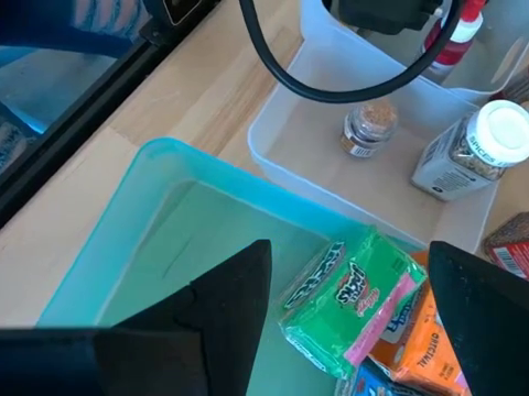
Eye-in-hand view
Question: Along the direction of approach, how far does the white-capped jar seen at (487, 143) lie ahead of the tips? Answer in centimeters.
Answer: Roughly 13.3 cm.

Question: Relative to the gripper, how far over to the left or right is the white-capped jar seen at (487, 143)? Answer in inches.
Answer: Close to 3.9 in right.

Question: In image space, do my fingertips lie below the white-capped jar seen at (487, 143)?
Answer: Yes.

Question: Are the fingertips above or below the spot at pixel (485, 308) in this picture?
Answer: The fingertips appear above the spot at pixel (485, 308) in the picture.

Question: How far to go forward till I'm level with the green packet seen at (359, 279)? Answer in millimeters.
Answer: Roughly 57 mm.

